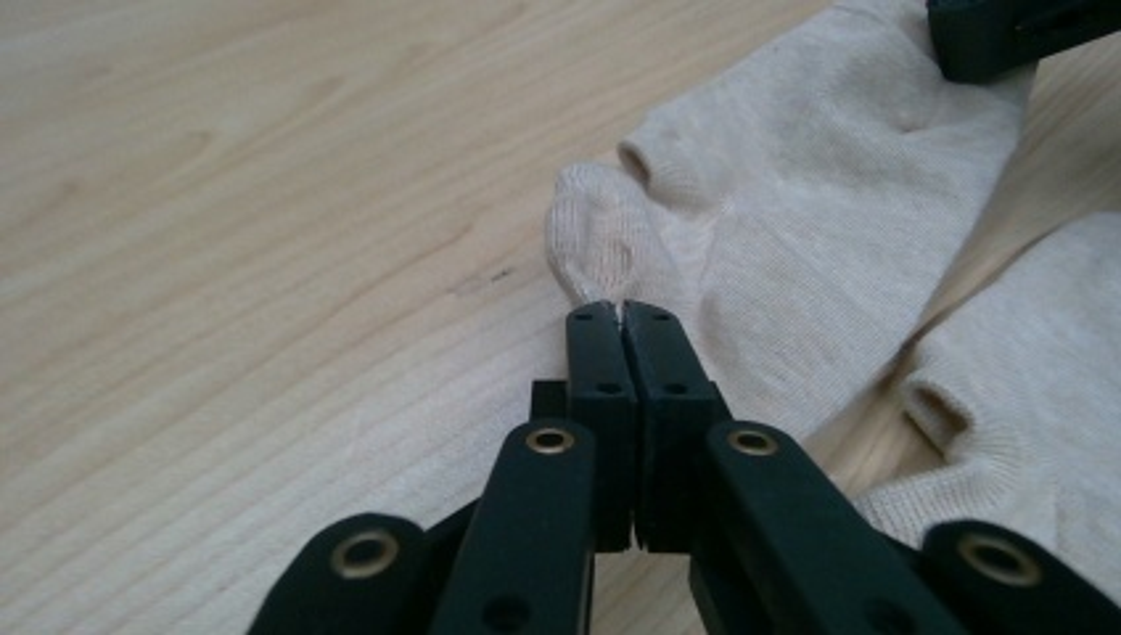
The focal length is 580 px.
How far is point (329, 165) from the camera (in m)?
0.188
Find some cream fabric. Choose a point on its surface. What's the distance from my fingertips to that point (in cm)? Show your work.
Where the fingertips would meet: pixel (609, 356), depth ≈ 11.4 cm
Cream fabric: pixel (781, 223), depth ≈ 15.0 cm
Forward = object depth − fingertip depth = 15.0 − 11.4 = 3.6 cm
Right of the fingertips ≈ 4.8 cm
Down from the fingertips ≈ -3.2 cm
Distance = √(forward² + right² + down²) = √(3.6² + 4.8² + (-3.2)²) = 6.8 cm
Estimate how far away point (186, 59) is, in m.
0.223
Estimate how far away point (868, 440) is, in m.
0.133
